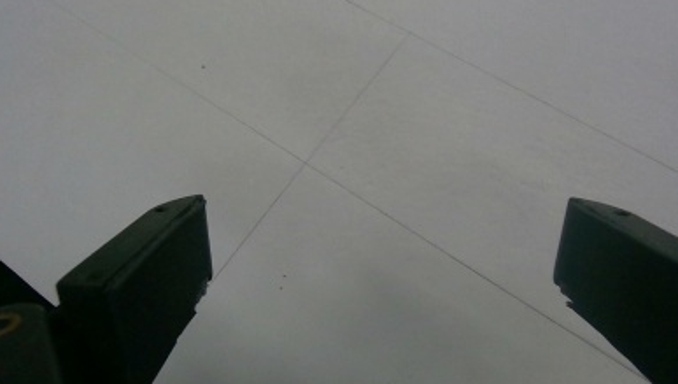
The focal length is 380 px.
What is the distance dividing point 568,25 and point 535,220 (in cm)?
11.6

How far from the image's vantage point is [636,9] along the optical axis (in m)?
0.206

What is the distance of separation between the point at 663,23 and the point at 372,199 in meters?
0.190

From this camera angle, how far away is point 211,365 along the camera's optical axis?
0.485 ft

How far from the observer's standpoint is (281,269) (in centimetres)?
16.0

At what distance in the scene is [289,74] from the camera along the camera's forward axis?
0.195 meters

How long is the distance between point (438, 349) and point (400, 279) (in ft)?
0.100

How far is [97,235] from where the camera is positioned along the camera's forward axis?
0.548 ft

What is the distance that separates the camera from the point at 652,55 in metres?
0.195

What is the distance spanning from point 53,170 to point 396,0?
0.194 metres

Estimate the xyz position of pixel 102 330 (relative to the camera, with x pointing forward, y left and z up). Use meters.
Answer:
(0.061, 0.038, -0.022)

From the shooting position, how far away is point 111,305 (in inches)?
2.36

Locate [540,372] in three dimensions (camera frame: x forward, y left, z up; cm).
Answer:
(14.4, -7.8, -7.0)

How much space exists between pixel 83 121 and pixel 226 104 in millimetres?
70

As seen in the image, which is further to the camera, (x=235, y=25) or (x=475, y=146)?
(x=235, y=25)

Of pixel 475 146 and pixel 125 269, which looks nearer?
pixel 125 269

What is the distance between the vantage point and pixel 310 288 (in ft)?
0.517

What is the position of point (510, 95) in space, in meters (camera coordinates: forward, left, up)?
(0.188, -0.086, 0.048)

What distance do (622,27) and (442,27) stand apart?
0.098 metres

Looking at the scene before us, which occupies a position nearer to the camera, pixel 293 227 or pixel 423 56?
pixel 293 227

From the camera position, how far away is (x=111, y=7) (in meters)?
0.212

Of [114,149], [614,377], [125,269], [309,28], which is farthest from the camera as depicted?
[309,28]

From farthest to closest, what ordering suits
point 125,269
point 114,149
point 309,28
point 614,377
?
1. point 309,28
2. point 114,149
3. point 614,377
4. point 125,269
